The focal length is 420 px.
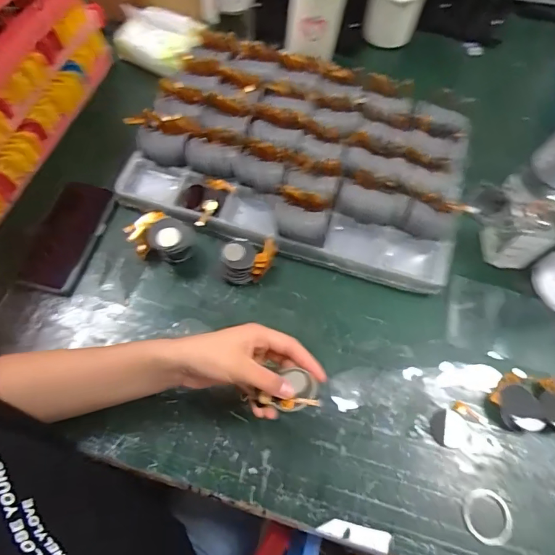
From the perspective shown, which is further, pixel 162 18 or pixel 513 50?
pixel 513 50

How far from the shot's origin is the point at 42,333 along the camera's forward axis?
507 millimetres

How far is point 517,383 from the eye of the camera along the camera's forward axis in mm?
501

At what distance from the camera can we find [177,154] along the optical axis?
582 millimetres

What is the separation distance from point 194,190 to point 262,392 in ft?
0.997

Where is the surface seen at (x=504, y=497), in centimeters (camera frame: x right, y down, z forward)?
(24.5, 23.8, 45.9)

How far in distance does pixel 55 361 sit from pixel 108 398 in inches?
2.51

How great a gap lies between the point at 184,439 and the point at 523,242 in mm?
472

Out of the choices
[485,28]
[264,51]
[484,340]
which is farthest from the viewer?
[485,28]

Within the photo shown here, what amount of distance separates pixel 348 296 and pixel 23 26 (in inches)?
20.51

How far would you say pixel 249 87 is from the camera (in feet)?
2.011

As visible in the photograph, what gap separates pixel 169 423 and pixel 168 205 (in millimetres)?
277

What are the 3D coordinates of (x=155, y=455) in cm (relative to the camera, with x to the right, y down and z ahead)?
(-13.1, 19.0, 45.2)

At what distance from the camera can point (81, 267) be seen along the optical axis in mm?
543

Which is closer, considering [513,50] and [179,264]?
[179,264]

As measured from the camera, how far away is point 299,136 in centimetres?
59.7

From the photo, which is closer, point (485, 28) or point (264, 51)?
point (264, 51)

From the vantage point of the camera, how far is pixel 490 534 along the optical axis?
1.440ft

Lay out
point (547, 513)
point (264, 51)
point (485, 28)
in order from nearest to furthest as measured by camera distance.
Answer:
point (547, 513), point (264, 51), point (485, 28)

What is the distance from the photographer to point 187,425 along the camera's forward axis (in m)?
0.469

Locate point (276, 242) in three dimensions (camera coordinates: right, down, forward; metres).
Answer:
(-0.001, -0.046, 0.554)

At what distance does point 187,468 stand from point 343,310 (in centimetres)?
25.8

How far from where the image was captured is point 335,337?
1.725 feet
